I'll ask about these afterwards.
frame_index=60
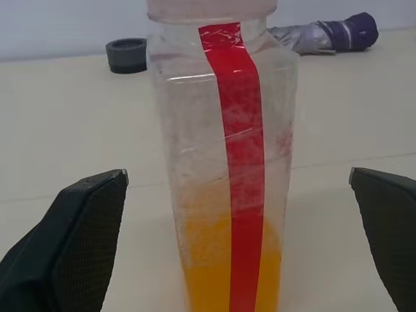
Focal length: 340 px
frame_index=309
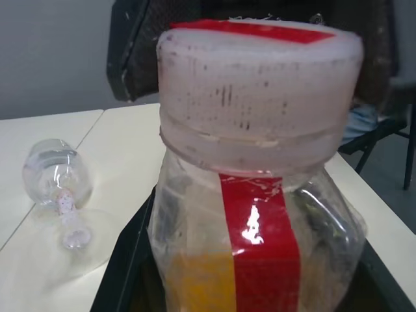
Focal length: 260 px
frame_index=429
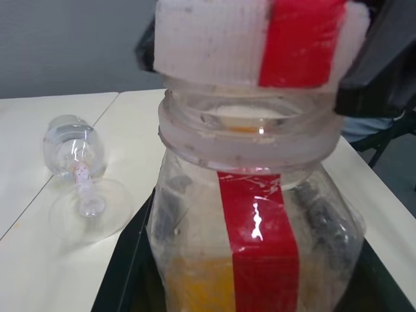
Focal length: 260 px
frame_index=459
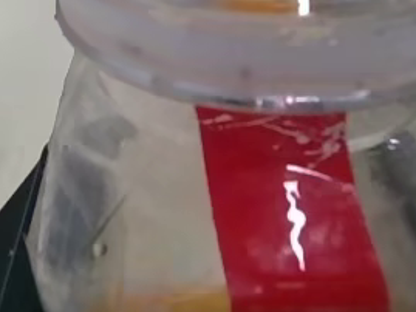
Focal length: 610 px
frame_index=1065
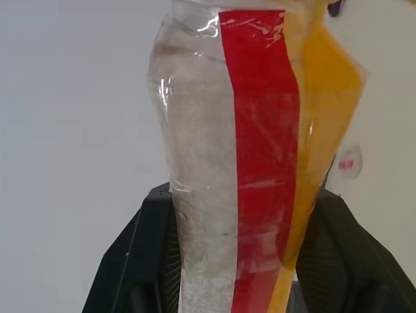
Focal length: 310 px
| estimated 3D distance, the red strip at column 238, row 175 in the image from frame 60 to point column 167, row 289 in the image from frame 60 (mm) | 105 |
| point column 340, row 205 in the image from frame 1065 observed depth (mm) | 70 |
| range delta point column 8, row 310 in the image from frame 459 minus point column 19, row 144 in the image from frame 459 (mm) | -218 |
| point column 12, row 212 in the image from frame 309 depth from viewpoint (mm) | 312 |
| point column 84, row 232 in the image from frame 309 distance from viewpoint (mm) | 271 |
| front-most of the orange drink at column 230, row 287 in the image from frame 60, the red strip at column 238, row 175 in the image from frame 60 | red strip |
